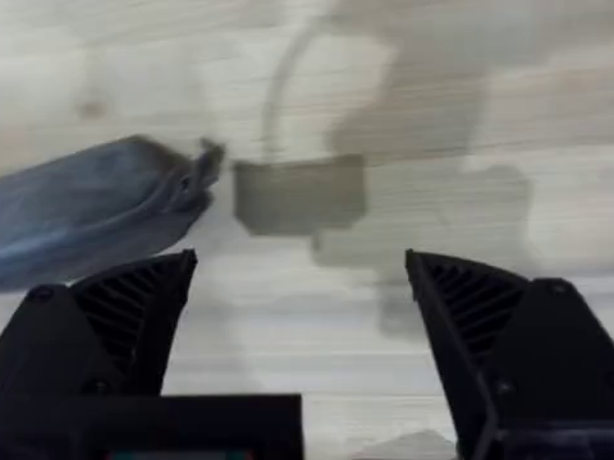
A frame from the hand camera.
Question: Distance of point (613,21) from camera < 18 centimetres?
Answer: No.

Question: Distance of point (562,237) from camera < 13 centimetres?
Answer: No.

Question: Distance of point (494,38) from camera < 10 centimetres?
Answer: No.

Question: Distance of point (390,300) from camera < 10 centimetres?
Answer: No.

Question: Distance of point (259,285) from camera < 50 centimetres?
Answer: Yes.

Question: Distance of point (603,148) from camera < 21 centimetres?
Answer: No.

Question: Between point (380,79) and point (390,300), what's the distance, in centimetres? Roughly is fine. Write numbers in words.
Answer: Fifteen centimetres.

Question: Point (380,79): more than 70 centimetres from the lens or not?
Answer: No.

